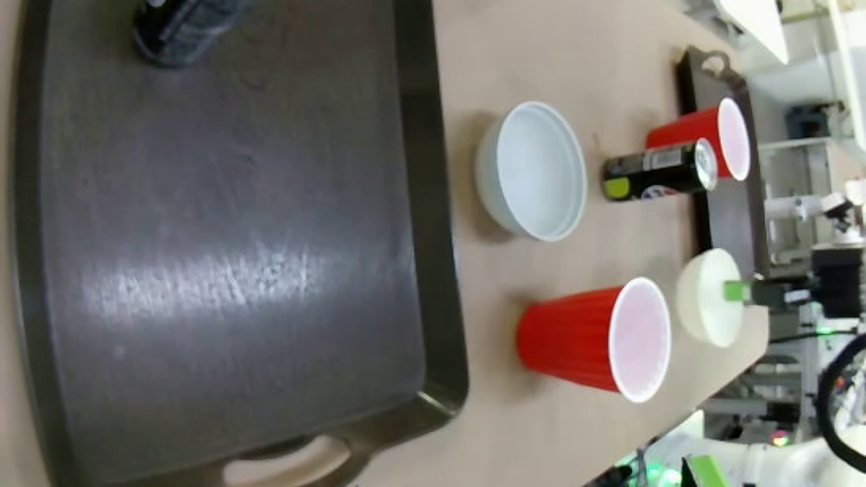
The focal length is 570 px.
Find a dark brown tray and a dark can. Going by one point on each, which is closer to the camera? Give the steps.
Dark brown tray: at (237, 271), depth ≈ 31.5 cm
Dark can: at (683, 168), depth ≈ 52.0 cm
Compare the depths: 31.5 < 52.0
Answer: dark brown tray
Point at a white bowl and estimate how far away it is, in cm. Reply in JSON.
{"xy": [528, 166], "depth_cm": 49.3}
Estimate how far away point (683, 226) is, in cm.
76.9
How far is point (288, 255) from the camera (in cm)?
34.0
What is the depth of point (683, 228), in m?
0.769
